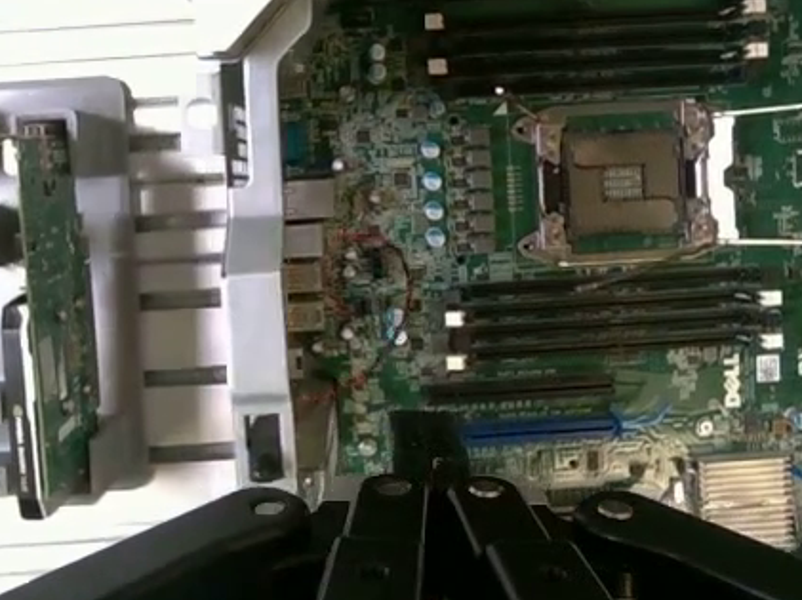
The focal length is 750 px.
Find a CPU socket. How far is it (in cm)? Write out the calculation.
Location: (620, 193)
Edge pixels: (611, 103), (617, 261)
Size in the image = √((617 − 611)² + (261 − 103)²) = 158 px
Real size ≈ 7.6 cm
Depth = focal length × real size ÷ size in the image = 750 × 7.6 ÷ 158 = 36.1 cm
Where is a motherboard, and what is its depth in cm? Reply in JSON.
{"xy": [599, 227], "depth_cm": 35.9}
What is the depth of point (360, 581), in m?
0.083
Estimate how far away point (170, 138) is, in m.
0.376
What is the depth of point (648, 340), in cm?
36.1
